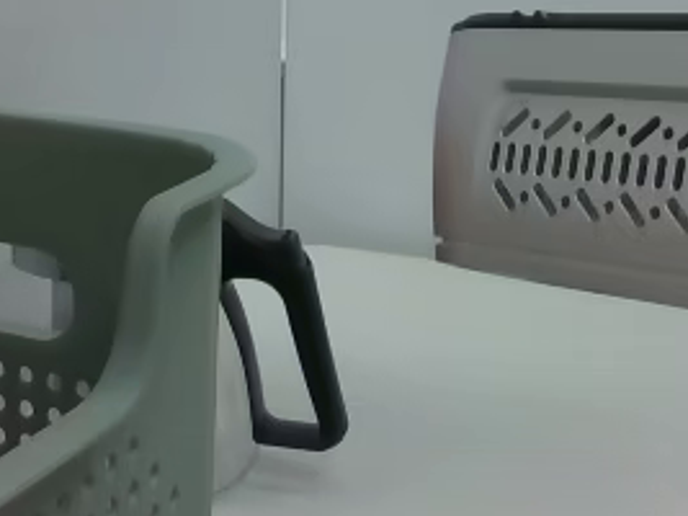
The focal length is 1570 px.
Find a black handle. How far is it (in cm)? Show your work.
Location: (302, 341)
Edges: (251, 217), (305, 451)
Apparent size = √((305 − 251)² + (451 − 217)²) = 240 px
Real size ≈ 10.2 cm
Depth = focal length × real size ÷ apparent size = 1570 × 10.2 ÷ 240 = 66.7 cm
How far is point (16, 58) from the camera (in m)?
0.703
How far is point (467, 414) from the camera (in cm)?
71.4
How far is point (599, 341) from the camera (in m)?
0.811
